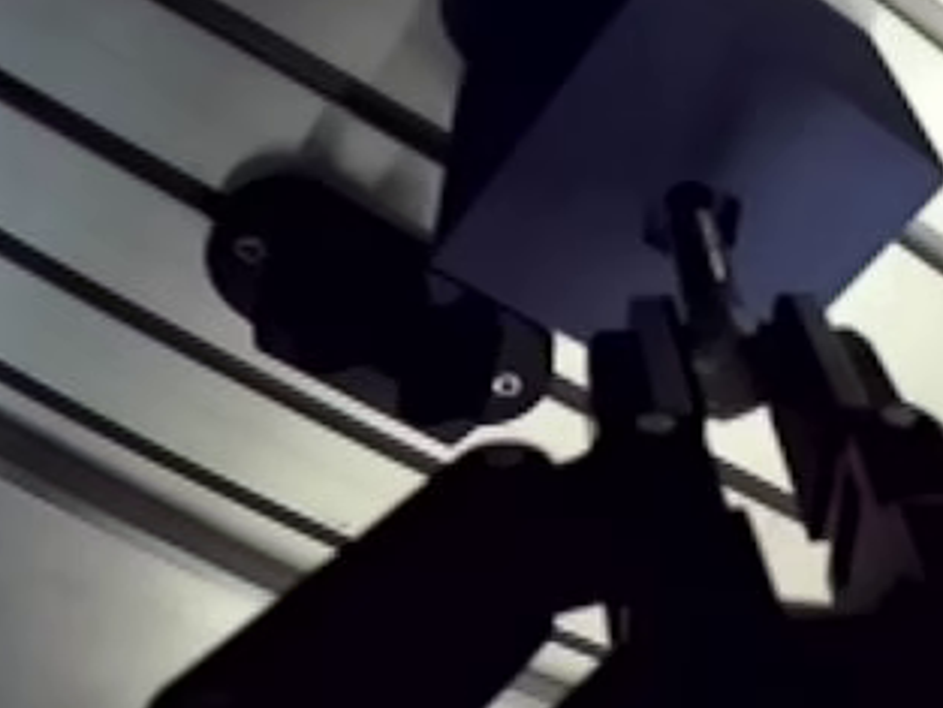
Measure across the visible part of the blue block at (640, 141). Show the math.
Physical size ≈ 11.0 cm
Endpoints: (444, 2), (845, 286)
Apparent size = √((845 − 444)² + (286 − 2)²) = 491 px
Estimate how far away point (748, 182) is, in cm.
21.8
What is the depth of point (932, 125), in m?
0.29
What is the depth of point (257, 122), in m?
0.29
